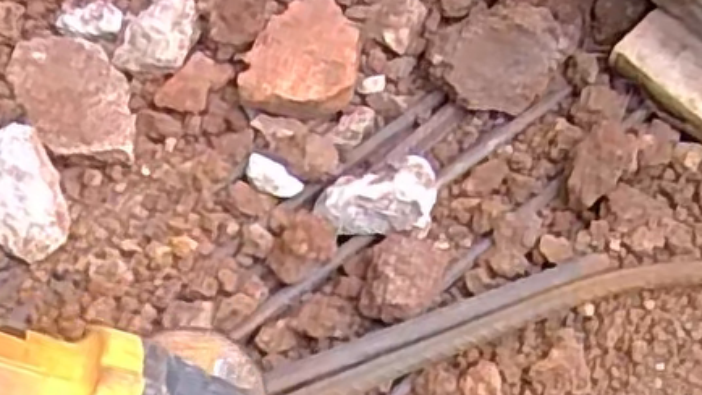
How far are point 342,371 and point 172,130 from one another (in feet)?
0.730

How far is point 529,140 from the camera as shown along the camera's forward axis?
63.3 cm

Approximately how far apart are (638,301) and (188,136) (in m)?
0.318

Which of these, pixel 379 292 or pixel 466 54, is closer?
pixel 379 292

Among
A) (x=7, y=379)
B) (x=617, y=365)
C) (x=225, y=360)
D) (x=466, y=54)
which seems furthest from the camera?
(x=466, y=54)

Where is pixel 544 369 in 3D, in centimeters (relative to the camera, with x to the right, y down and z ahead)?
(11.5, 10.2, 53.4)

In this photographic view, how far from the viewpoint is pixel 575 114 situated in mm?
630

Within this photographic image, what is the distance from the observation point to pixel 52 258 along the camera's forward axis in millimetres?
578

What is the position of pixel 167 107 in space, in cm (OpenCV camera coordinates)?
(-12.8, -6.3, 63.6)

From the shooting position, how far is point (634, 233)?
0.571 meters

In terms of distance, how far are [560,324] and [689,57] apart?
8.43 inches

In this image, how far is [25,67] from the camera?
628mm

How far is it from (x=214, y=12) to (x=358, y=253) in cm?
19.5

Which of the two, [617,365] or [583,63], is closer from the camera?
[617,365]

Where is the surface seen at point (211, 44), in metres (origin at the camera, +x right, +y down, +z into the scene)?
(-0.097, -0.106, 0.632)

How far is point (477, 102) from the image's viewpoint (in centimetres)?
63.6

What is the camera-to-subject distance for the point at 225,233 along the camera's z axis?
23.31 inches

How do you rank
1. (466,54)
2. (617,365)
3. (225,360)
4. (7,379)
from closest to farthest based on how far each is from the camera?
(7,379), (225,360), (617,365), (466,54)

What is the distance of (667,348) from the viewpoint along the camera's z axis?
0.538m

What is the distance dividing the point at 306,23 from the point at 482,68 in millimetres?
126

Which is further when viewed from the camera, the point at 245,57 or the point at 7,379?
the point at 245,57

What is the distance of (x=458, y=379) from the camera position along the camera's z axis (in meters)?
0.537
